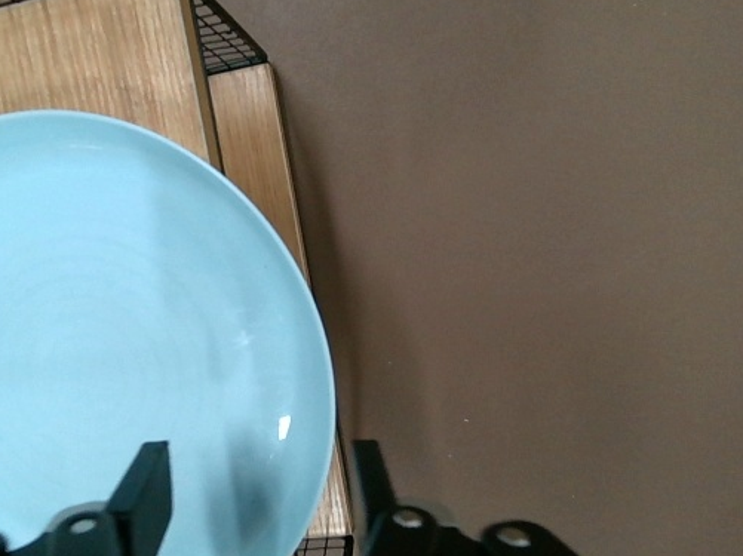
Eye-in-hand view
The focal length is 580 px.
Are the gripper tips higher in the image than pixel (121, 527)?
Yes.
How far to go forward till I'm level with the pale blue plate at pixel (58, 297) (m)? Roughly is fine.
About 0.04 meters along the axis.
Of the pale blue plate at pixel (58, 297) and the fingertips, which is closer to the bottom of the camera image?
The fingertips are closer to the bottom edge than the pale blue plate at pixel (58, 297).
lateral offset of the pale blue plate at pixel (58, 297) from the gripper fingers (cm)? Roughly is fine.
Estimate: 7 centimeters left.
